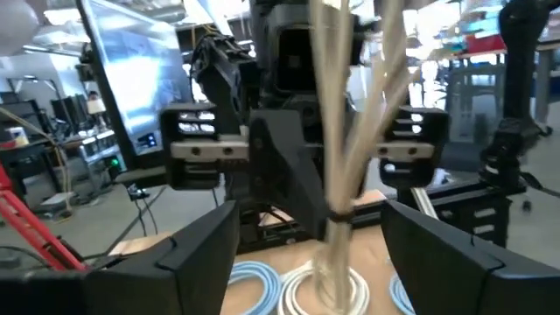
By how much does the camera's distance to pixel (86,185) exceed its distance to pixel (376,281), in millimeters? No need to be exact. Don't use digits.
Three thousand five hundred seventy-three millimetres
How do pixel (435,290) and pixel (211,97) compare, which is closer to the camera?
Pixel (435,290)
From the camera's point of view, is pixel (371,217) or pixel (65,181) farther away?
Pixel (65,181)
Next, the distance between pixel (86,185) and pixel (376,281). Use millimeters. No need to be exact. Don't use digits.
Four thousand six hundred sixty-two millimetres
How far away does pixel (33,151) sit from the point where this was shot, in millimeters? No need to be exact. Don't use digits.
Three thousand seven hundred millimetres
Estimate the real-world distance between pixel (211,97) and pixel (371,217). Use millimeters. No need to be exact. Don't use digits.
Four hundred thirty-seven millimetres
